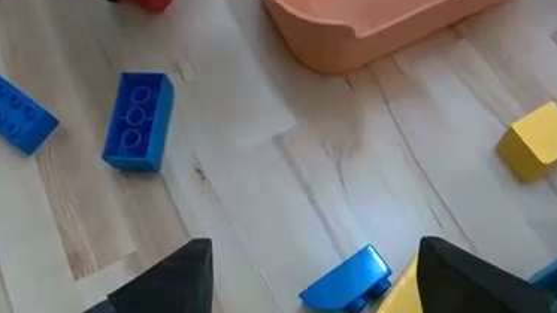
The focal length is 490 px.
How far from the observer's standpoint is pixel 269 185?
314 mm

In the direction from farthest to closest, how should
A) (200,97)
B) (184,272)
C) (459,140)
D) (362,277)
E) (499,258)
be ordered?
(200,97) → (459,140) → (499,258) → (362,277) → (184,272)

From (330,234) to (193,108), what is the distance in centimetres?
13.2

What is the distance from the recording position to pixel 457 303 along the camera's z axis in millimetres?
85

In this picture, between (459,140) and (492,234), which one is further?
(459,140)

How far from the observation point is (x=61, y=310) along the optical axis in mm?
296

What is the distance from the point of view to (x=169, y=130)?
1.106 feet

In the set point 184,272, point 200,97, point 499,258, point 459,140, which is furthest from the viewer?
point 200,97

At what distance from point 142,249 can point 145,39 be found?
0.535 feet

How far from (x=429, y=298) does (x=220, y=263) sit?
215 mm

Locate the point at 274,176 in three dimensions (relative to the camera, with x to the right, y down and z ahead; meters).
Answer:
(-0.003, 0.013, 0.316)

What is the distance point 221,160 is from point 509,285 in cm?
25.7

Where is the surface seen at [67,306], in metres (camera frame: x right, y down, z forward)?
(-0.133, 0.095, 0.296)

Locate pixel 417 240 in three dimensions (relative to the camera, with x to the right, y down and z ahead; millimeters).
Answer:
(83, 51, 290)

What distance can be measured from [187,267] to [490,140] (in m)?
0.271

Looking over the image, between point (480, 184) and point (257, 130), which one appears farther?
point (257, 130)

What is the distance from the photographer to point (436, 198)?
0.980 feet

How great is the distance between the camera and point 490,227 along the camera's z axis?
0.288 m

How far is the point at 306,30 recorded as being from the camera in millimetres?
277

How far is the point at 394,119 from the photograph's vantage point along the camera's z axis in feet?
1.057

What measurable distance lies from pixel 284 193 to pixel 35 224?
0.559 ft

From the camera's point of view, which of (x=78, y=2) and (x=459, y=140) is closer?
(x=459, y=140)

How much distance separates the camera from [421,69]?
33.4 centimetres
